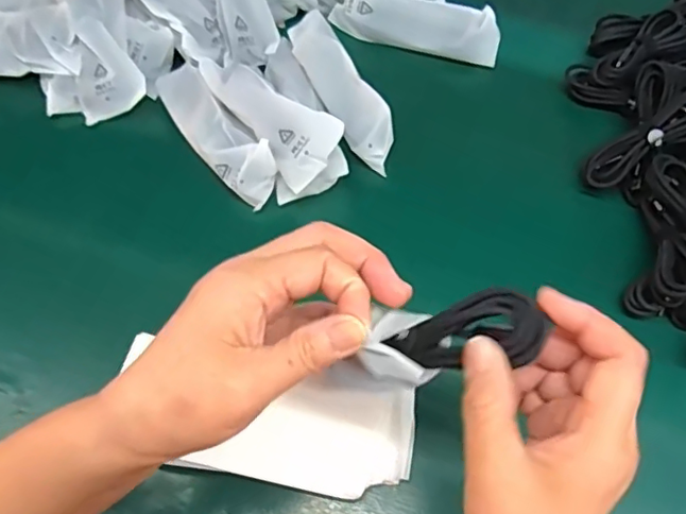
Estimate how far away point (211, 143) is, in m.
0.456
